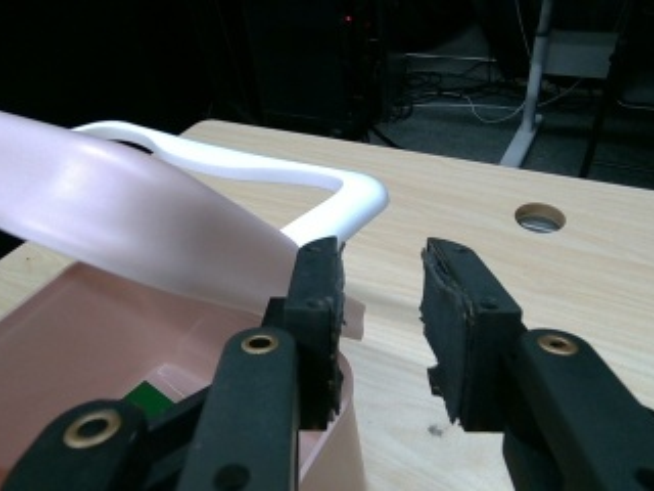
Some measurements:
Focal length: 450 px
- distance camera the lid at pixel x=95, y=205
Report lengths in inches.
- I'd say 3.7 inches.
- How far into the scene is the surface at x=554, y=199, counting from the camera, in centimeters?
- About 47.0 centimeters from the camera.
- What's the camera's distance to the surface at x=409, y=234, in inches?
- Maybe 18.1 inches.
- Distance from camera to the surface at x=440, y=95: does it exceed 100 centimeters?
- Yes
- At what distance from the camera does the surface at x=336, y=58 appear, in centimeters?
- Approximately 157.0 centimeters.
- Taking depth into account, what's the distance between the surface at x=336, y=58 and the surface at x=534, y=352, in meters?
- It's about 1.650 meters.
